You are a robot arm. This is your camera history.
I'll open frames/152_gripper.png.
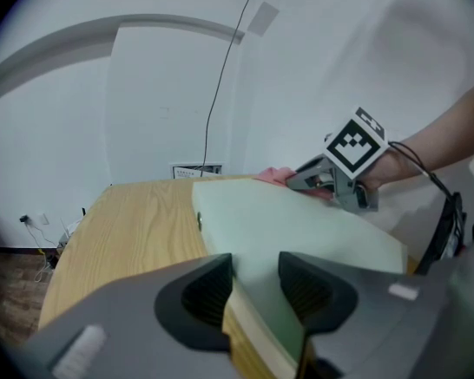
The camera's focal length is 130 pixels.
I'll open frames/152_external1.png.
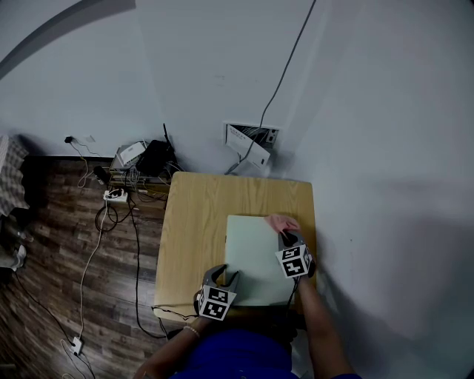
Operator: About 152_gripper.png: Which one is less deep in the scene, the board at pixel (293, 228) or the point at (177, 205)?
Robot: the board at pixel (293, 228)
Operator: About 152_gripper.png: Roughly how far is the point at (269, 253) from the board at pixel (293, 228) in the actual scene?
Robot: 42 millimeters
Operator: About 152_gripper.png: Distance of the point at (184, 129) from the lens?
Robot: 637 millimeters
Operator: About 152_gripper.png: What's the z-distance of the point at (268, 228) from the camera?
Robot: 130 millimeters
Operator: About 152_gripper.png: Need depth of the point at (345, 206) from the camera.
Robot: 188 millimeters
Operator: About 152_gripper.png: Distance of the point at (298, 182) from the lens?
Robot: 233 millimeters
